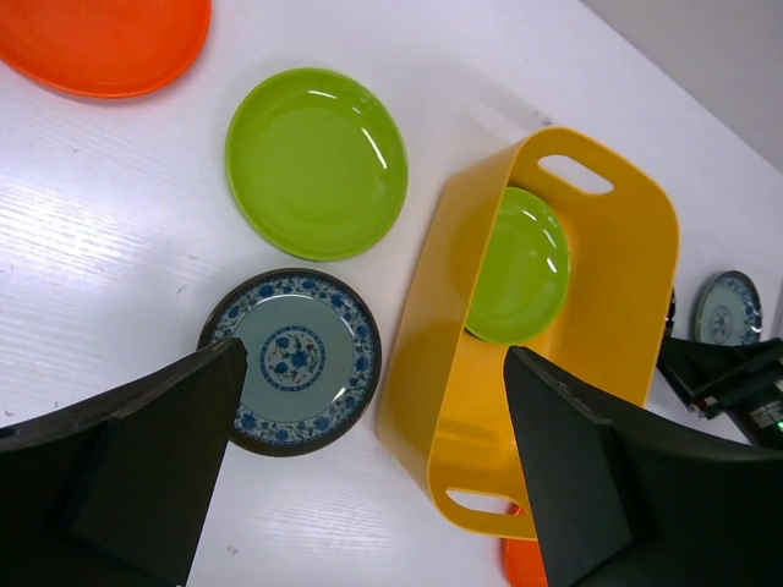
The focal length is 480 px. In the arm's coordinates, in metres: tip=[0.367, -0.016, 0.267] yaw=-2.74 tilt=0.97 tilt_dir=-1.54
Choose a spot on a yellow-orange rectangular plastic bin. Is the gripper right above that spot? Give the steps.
Yellow-orange rectangular plastic bin: at (474, 443)
Spot straight below the gripper: (234, 316)
Offset right in the picture ≈ 0.232 m
Offset up in the picture ≈ -0.131 m
Picture right, in the arm's axes = (cos(yaw), sin(yaw)) = (cos(-2.74), sin(-2.74)) = (-0.920, -0.391)
Picture up, in the arm's axes = (-sin(yaw), cos(yaw)) = (0.391, -0.920)
Move = offset right × picture right + offset up × picture up = 0.232 × (-0.920, -0.391) + (-0.131) × (0.391, -0.920) = (-0.265, 0.030) m
Goal = tip + move = (0.367, -0.016) + (-0.265, 0.030) = (0.102, 0.014) m
Length of the move = √((-0.265)² + 0.030²) = 0.267 m
Lined up (within 0.02 m)? 0.267 ≥ 0.02, so no
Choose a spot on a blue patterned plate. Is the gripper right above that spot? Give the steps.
Blue patterned plate: at (306, 329)
Spot straight below the gripper: (234, 316)
Offset right in the picture ≈ 0.058 m
Offset up in the picture ≈ -0.012 m
Picture right, in the arm's axes = (cos(yaw), sin(yaw)) = (cos(-2.74), sin(-2.74)) = (-0.920, -0.391)
Picture up, in the arm's axes = (-sin(yaw), cos(yaw)) = (0.391, -0.920)
Move = offset right × picture right + offset up × picture up = 0.058 × (-0.920, -0.391) + (-0.012) × (0.391, -0.920) = (-0.058, -0.012) m
Goal = tip + move = (0.367, -0.016) + (-0.058, -0.012) = (0.309, -0.028) m
Length of the move = √((-0.058)² + (-0.012)²) = 0.059 m
Lined up (within 0.02 m)? 0.059 ≥ 0.02, so no
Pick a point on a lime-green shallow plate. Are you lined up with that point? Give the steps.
Lime-green shallow plate: at (316, 164)
Spot straight below the gripper: (234, 316)
Offset right in the picture ≈ 0.063 m
Offset up in the picture ≈ 0.123 m
Picture right, in the arm's axes = (cos(yaw), sin(yaw)) = (cos(-2.74), sin(-2.74)) = (-0.920, -0.391)
Picture up, in the arm's axes = (-sin(yaw), cos(yaw)) = (0.391, -0.920)
Move = offset right × picture right + offset up × picture up = 0.063 × (-0.920, -0.391) + 0.123 × (0.391, -0.920) = (-0.010, -0.138) m
Goal = tip + move = (0.367, -0.016) + (-0.010, -0.138) = (0.357, -0.154) m
Length of the move = √((-0.010)² + (-0.138)²) = 0.138 m
Lined up (within 0.02 m)? 0.138 ≥ 0.02, so no
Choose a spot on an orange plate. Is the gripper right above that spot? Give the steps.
Orange plate: at (88, 48)
Spot straight below the gripper: (234, 316)
Offset right in the picture ≈ -0.096 m
Offset up in the picture ≈ 0.181 m
Picture right, in the arm's axes = (cos(yaw), sin(yaw)) = (cos(-2.74), sin(-2.74)) = (-0.920, -0.391)
Picture up, in the arm's axes = (-sin(yaw), cos(yaw)) = (0.391, -0.920)
Move = offset right × picture right + offset up × picture up = -0.096 × (-0.920, -0.391) + 0.181 × (0.391, -0.920) = (0.159, -0.129) m
Goal = tip + move = (0.367, -0.016) + (0.159, -0.129) = (0.526, -0.145) m
Length of the move = √(0.159² + (-0.129)²) = 0.205 m
Lined up (within 0.02 m)? 0.205 ≥ 0.02, so no
